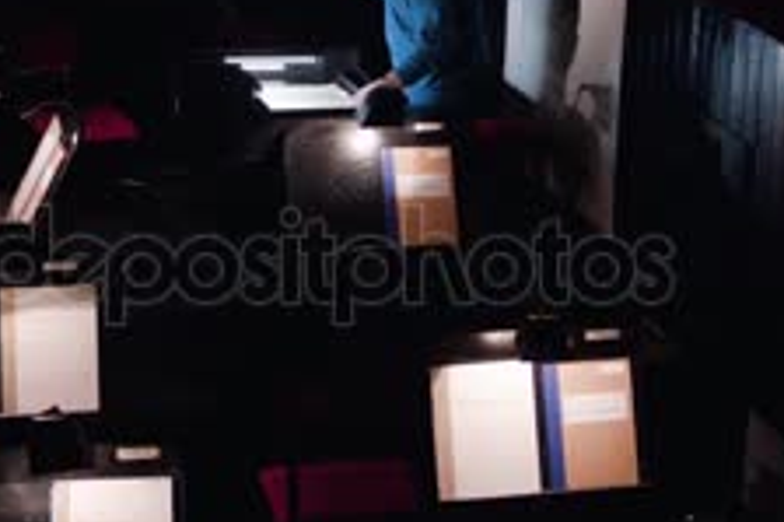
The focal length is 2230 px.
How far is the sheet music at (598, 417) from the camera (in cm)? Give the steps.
Edge pixels: (588, 359), (599, 491)
Physical size: about 38.6 cm
Size in pixels = sqrt((599 - 588)^2 + (491 - 359)^2) = 132 px
Depth = focal length * physical size / size in pixels = 2230 * 38.6 / 132 = 652.1 cm
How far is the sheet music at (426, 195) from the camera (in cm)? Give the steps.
Edge pixels: (418, 145), (426, 246)
Physical size: about 38.5 cm
Size in pixels = sqrt((426 - 418)^2 + (246 - 145)^2) = 101 px
Depth = focal length * physical size / size in pixels = 2230 * 38.5 / 101 = 850.0 cm
